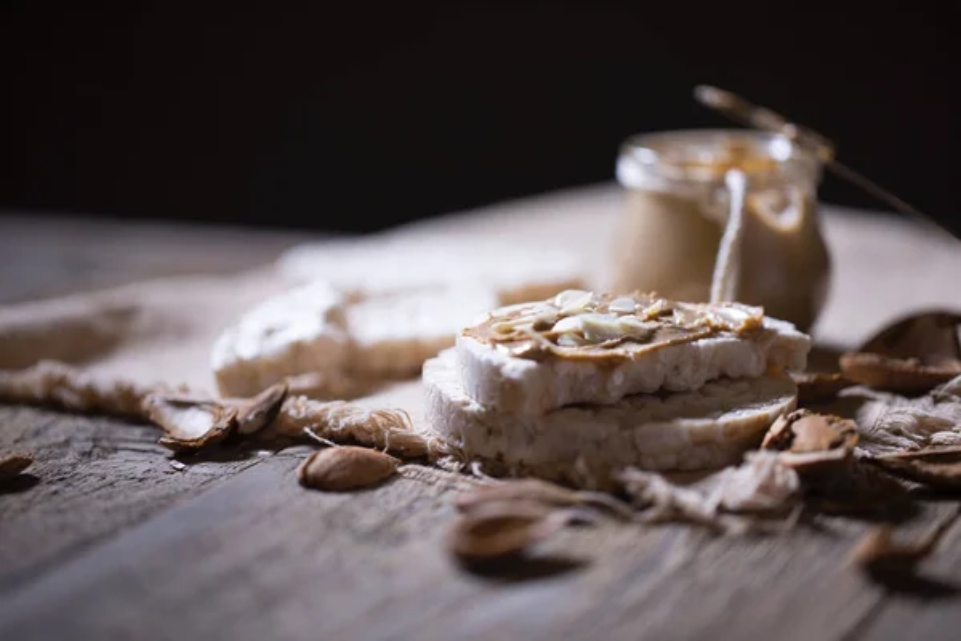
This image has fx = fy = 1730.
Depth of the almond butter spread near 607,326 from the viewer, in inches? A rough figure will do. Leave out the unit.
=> 17
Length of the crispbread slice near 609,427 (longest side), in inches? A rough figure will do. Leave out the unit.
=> 3
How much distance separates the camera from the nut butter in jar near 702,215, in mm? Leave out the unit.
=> 526
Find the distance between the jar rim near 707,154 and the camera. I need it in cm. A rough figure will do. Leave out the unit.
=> 55
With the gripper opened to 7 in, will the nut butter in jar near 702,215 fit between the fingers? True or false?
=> True.
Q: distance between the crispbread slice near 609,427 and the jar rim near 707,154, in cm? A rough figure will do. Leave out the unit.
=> 17
